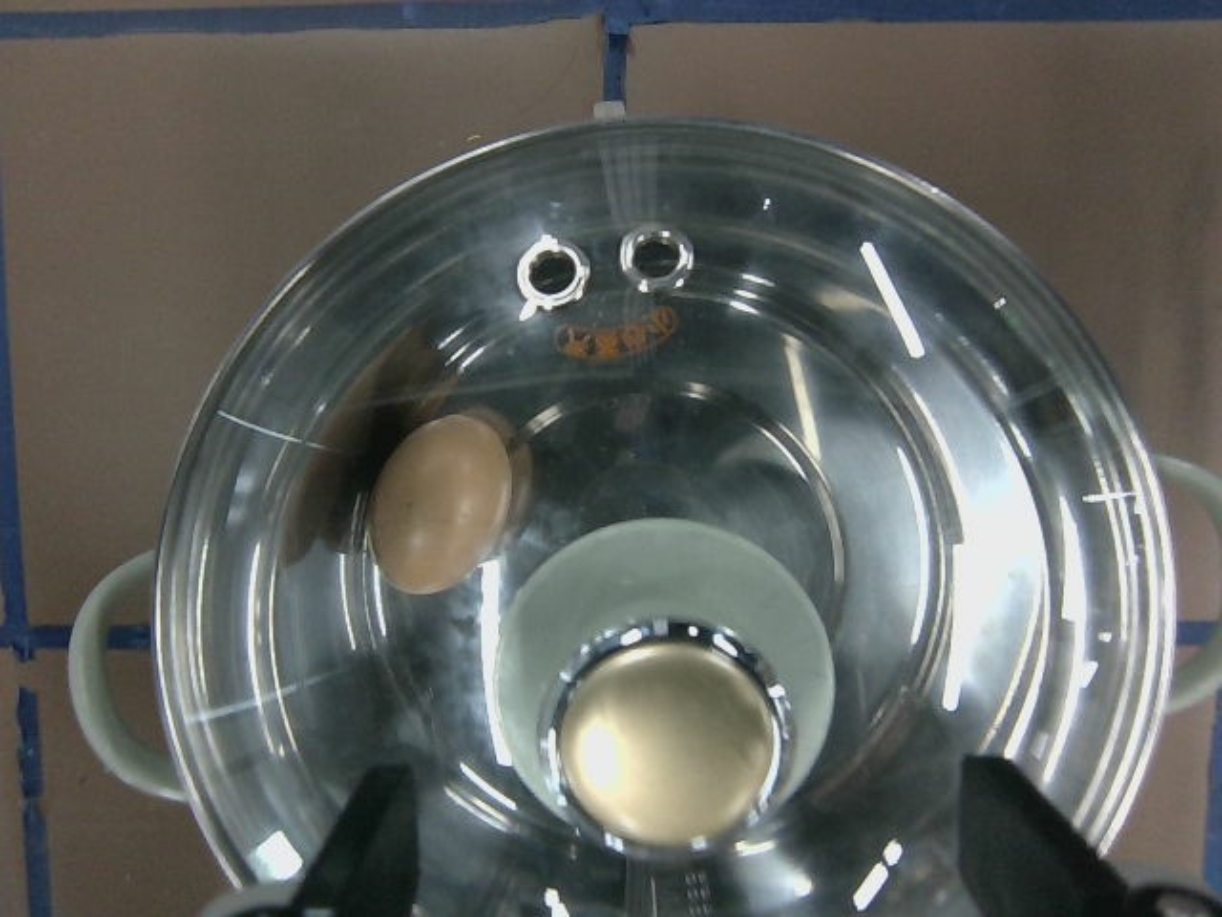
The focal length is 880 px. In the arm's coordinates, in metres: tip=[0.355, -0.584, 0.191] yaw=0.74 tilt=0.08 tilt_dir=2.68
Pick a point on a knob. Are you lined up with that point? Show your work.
Knob: pixel (671, 742)
Going straight down, the gripper lands at: (682, 784)
Gap right in the image: about -0.002 m
Gap up in the image: about 0.011 m
Image right, in the arm's axes = (cos(yaw), sin(yaw)) = (cos(0.74), sin(0.74)) = (0.738, 0.674)
Image up, in the arm's axes = (-sin(yaw), cos(yaw)) = (-0.674, 0.738)
Move = gap right * image right + gap up * image up = -0.002 * (0.738, 0.674) + 0.011 * (-0.674, 0.738) = (-0.009, 0.007) m
Target = tip + move = (0.355, -0.584) + (-0.009, 0.007) = (0.346, -0.577) m
Length of the move = sqrt((-0.009)^2 + 0.007^2) = 0.011 m
Lined up (within 0.02 m)? 0.011 < 0.02, so yes
